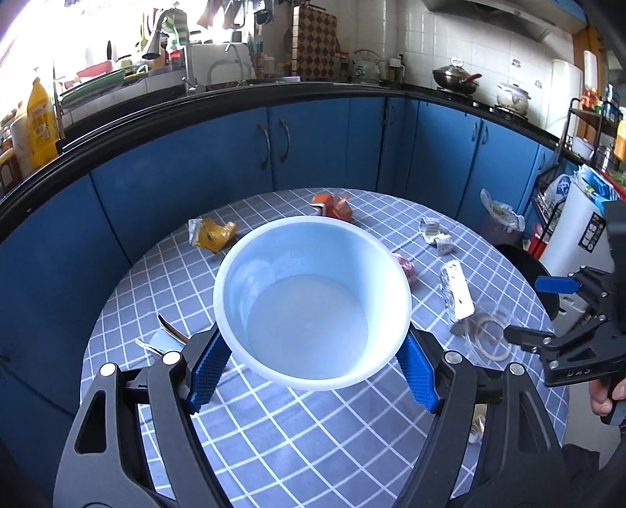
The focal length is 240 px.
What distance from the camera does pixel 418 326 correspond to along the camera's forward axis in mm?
216

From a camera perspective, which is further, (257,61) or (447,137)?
(447,137)

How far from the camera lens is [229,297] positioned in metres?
0.100

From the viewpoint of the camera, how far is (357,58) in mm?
1172

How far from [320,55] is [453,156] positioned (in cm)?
90.8

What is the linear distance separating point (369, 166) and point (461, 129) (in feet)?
2.062

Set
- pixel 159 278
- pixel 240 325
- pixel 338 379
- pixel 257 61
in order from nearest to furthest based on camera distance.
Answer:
pixel 338 379
pixel 240 325
pixel 159 278
pixel 257 61

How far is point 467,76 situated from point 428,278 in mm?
1457

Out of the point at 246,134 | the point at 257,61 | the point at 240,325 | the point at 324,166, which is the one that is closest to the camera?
the point at 240,325

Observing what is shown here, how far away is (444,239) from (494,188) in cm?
121.6

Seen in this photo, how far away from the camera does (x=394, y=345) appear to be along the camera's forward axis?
0.277 feet

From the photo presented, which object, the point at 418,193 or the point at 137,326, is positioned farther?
the point at 418,193

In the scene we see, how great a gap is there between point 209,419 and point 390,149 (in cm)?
132.1

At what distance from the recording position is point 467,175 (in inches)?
44.63

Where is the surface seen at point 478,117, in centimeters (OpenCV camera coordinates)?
(88.7, -71.9, 90.6)

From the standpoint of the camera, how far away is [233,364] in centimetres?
18.6

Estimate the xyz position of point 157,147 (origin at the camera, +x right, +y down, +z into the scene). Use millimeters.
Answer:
(-238, -163, 294)

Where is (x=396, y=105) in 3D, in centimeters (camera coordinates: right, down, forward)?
(43.0, -74.4, 100.7)

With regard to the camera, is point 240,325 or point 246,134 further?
point 246,134

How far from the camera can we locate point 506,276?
0.262m

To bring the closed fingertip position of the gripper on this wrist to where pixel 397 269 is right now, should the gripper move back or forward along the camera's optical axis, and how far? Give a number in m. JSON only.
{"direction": "back", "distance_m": 0.023}

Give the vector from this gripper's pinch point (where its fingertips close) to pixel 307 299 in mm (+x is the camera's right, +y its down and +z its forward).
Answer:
(-2, -8, 5)

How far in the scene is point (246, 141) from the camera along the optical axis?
436 millimetres

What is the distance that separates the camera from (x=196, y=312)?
0.739ft

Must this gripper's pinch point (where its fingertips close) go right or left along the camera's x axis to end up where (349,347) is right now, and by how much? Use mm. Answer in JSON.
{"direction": "right", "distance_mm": 20}

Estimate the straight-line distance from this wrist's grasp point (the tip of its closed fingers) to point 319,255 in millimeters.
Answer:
34

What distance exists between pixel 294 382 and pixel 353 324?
59 mm
